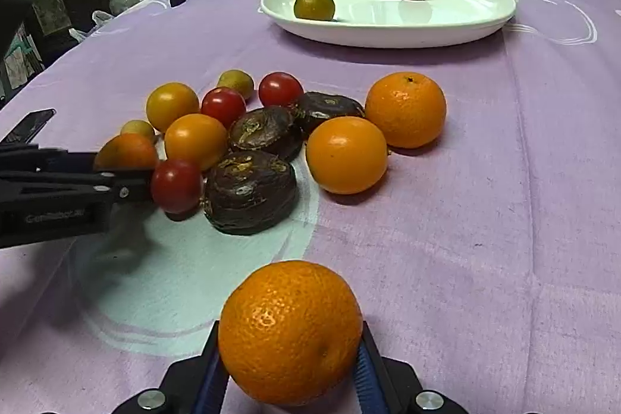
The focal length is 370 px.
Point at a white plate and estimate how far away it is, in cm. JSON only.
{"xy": [463, 8], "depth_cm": 29.5}
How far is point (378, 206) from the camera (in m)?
0.172
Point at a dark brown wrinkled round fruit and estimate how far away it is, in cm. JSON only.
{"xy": [314, 107], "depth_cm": 19.4}
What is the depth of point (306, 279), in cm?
10.1
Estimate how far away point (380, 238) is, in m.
0.160
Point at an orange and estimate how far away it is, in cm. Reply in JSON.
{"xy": [291, 325], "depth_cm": 9.3}
